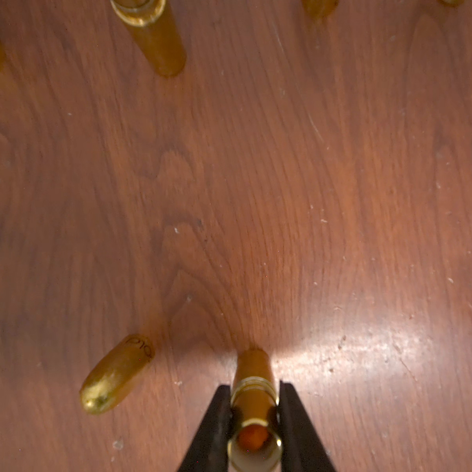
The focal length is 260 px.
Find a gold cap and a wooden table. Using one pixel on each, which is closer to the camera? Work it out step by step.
Gold cap: pixel (115, 373), depth ≈ 10.9 cm
Wooden table: pixel (334, 184), depth ≈ 13.3 cm
Compare the depths: 10.9 < 13.3
Closer: gold cap
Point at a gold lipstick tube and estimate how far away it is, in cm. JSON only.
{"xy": [252, 413], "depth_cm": 7.7}
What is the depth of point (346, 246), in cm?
13.5
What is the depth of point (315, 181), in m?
0.133
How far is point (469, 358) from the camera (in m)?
0.140
